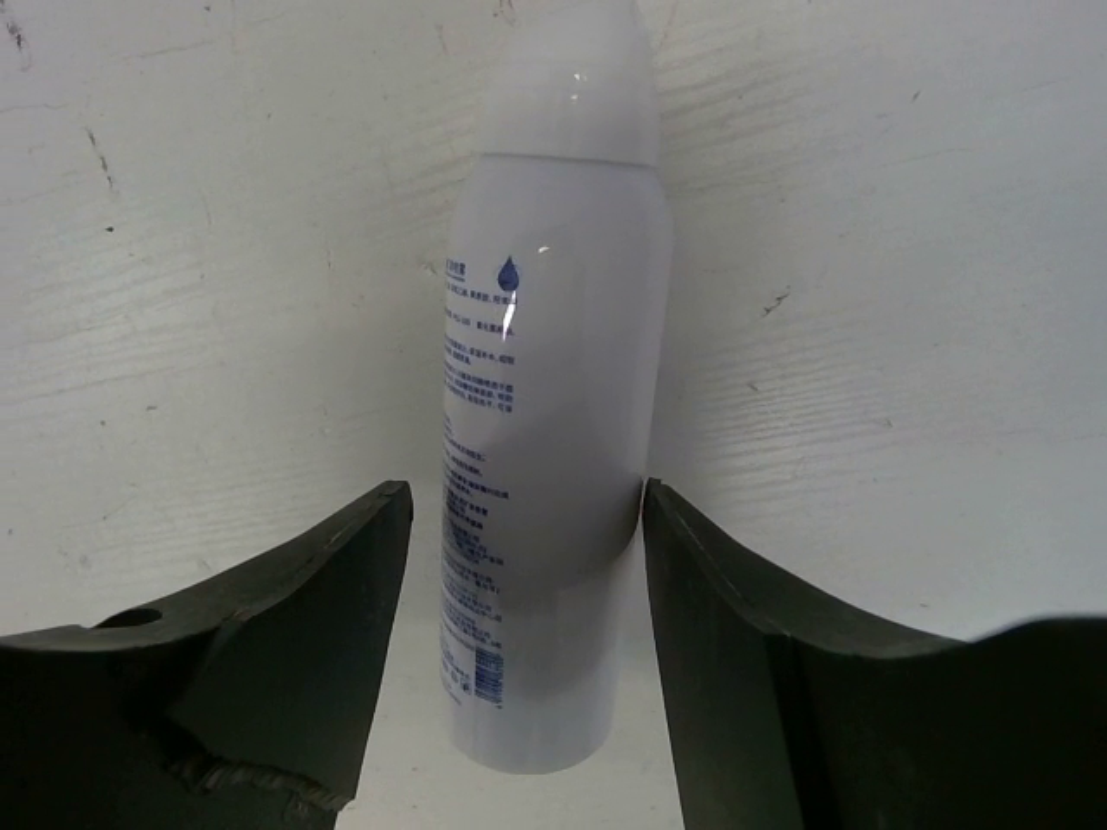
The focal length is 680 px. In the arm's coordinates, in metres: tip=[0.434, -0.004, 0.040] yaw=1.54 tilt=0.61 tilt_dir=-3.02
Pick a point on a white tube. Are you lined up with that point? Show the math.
White tube: pixel (554, 433)
Spot straight below the gripper: (525, 500)
Error right in the image ≈ 0.009 m
Error up in the image ≈ 0.024 m
Image right, in the arm's axes = (cos(yaw), sin(yaw)) = (cos(1.54), sin(1.54)) = (0.031, 1.000)
Image up, in the arm's axes = (-sin(yaw), cos(yaw)) = (-1.000, 0.031)
Move = error right × image right + error up × image up = 0.009 × (0.031, 1.000) + 0.024 × (-1.000, 0.031) = (-0.024, 0.010) m
Goal = tip + move = (0.434, -0.004) + (-0.024, 0.010) = (0.410, 0.006) m
Distance to move = √((-0.024)² + 0.010²) = 0.026 m
Lined up (within 0.02 m)? 0.026 ≥ 0.02, so no
